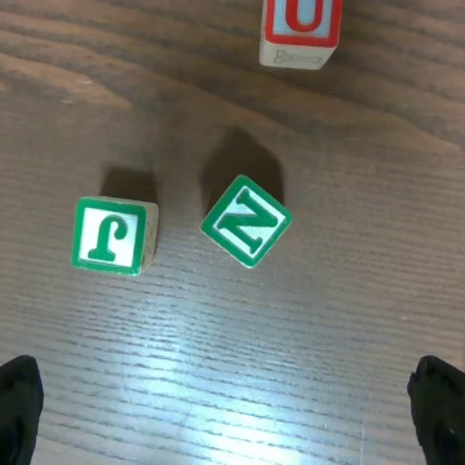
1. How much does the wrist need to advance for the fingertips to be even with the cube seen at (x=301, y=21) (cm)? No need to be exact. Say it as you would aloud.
Twelve centimetres
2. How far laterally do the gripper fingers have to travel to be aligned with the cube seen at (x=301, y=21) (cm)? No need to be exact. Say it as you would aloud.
Right: three centimetres
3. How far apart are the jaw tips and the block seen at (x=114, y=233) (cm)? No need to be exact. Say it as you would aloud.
Ten centimetres
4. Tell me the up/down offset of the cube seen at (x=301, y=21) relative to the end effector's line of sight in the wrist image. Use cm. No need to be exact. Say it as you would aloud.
Up: seven centimetres
